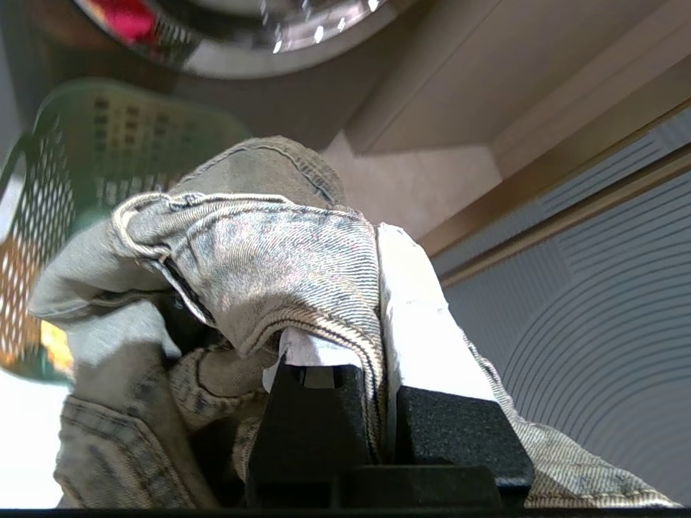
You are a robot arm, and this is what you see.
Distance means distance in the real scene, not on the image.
- Distance, pixel (198, 51) to pixel (105, 141)?
- Approx. 185 millimetres.
- Please verify whether the lens is less than 2000 millimetres from pixel (105, 141).
- Yes.
- Kindly provide the distance between pixel (322, 144) and pixel (548, 404).
- Approx. 667 millimetres.
- Which is the more distant of pixel (322, 144) and pixel (286, 75)?
- Pixel (322, 144).
